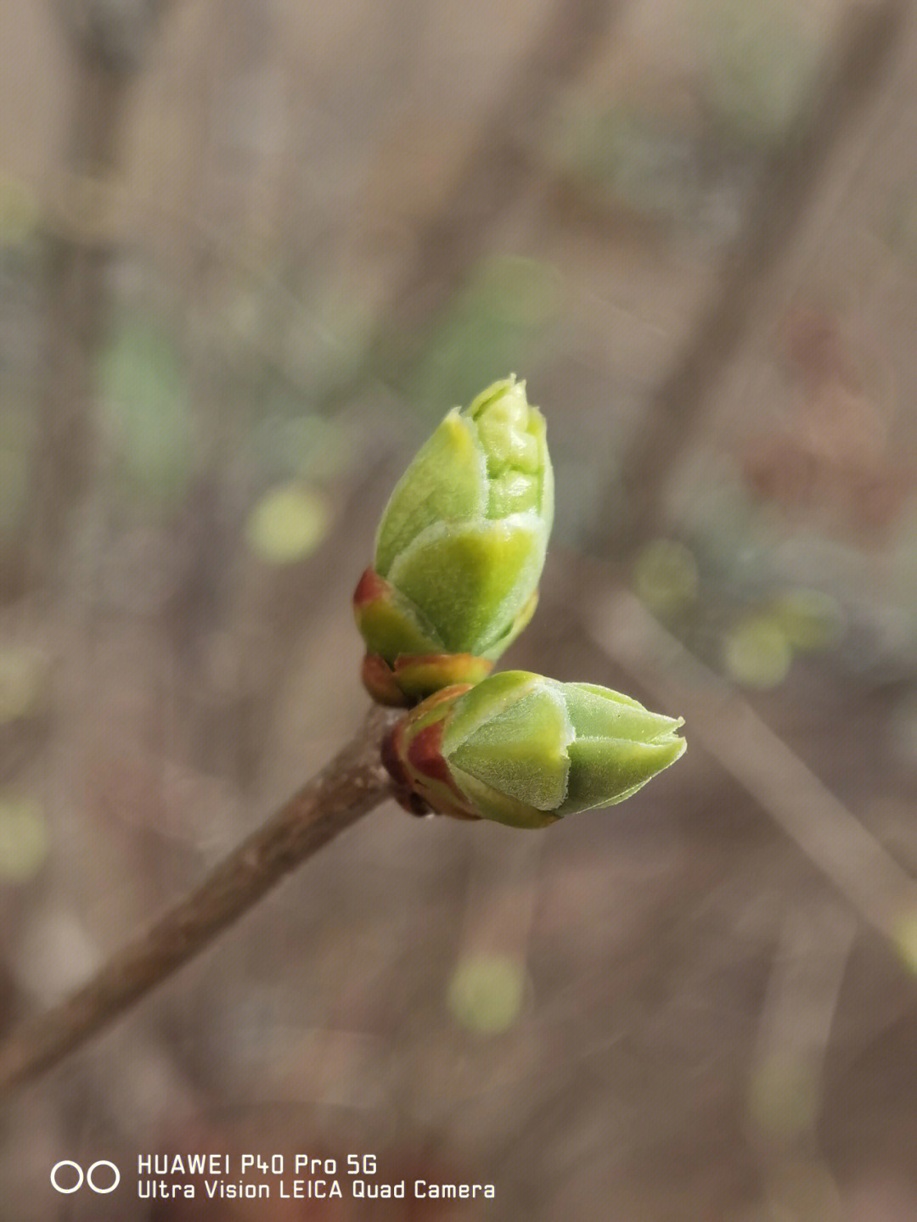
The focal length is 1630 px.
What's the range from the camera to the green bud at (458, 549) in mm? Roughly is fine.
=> ~73 mm
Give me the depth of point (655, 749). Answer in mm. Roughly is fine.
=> ~67 mm
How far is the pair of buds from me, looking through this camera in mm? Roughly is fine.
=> ~76 mm
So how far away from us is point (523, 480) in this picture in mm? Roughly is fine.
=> ~75 mm
